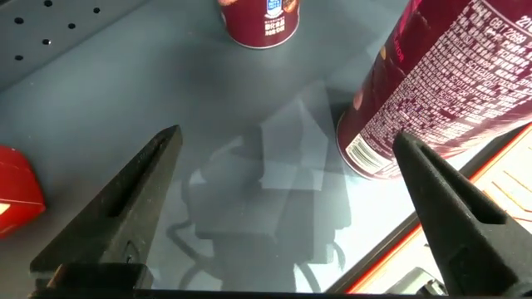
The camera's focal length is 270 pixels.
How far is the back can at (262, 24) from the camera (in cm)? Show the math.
True size ≈ 6.1 cm
Edge pixels: (225, 24), (298, 24)
Size in the image = 298 − 225 = 73 px
Depth = focal length × true size / size in the image = 270 × 6.1 / 73 = 22.6 cm
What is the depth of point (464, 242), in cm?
7.9
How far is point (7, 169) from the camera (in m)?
0.181
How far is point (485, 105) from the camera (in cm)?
8.7
